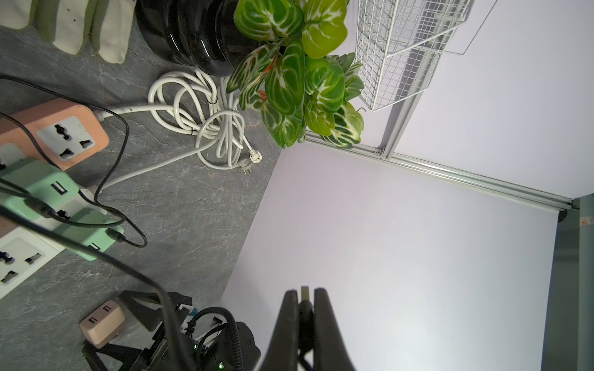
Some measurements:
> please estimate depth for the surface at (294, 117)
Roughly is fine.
About 20 centimeters from the camera.
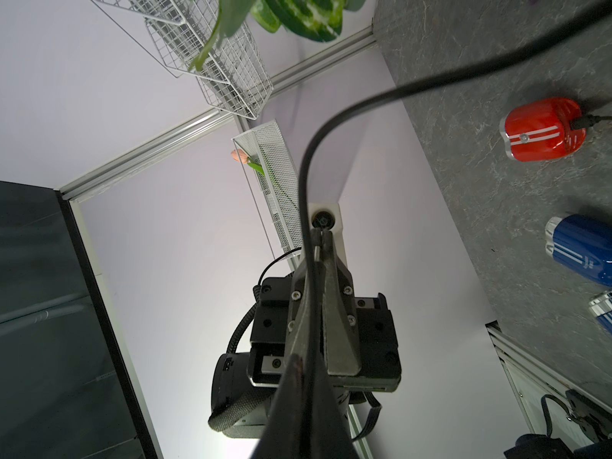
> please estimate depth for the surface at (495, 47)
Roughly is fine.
About 30 centimeters from the camera.
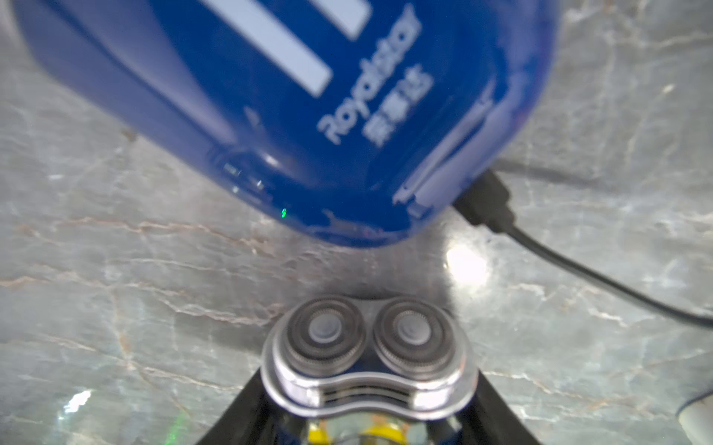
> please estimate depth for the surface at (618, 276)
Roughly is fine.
About 8 centimeters from the camera.
